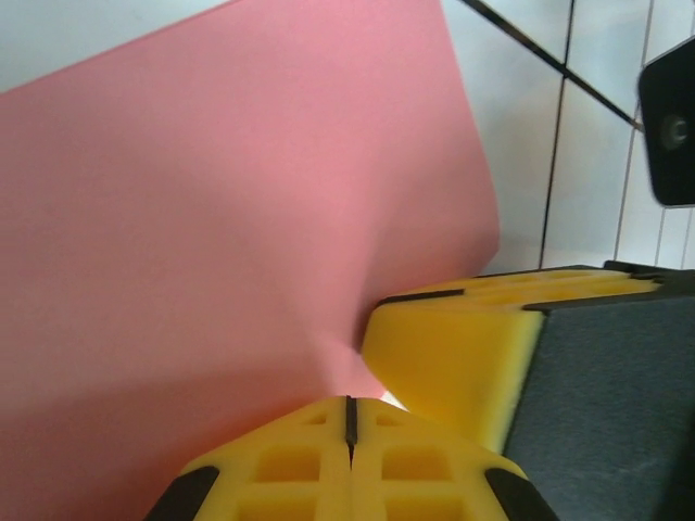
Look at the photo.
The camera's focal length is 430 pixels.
Is the spot at (307,291) at less than 5 inches from the camera? Answer yes or no.
Answer:
yes
Give the depth of the spot at (415,230) relative to the camera. Roughly is fine.
Answer:
5 inches
Need depth of the spot at (375,138) from the camera. Roughly is fine.
Answer:
4 inches
Would the spot at (497,80) be farther from the viewpoint than the spot at (279,290)? Answer yes or no.
Answer:
yes
